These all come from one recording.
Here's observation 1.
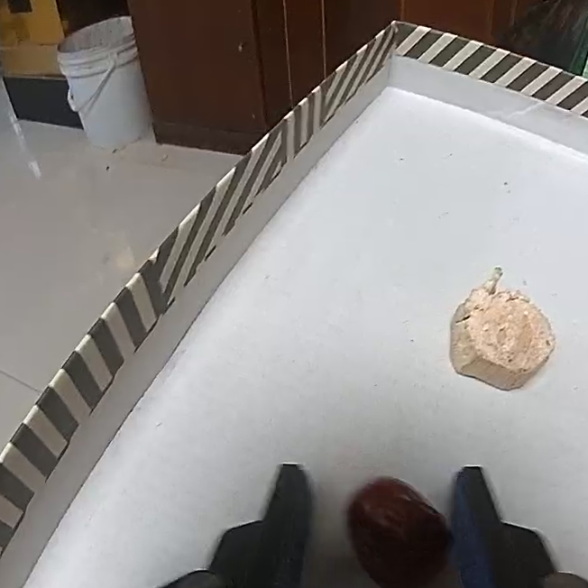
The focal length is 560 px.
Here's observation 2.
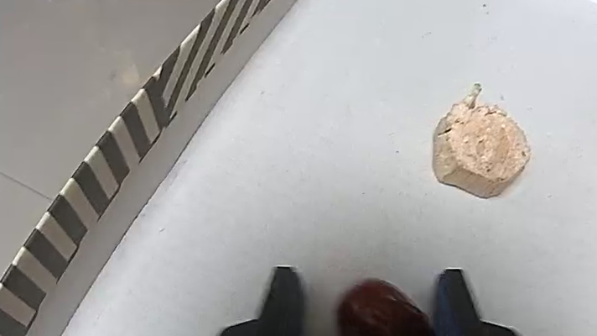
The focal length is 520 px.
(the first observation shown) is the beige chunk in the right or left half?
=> right
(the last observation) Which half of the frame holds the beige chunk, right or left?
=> right
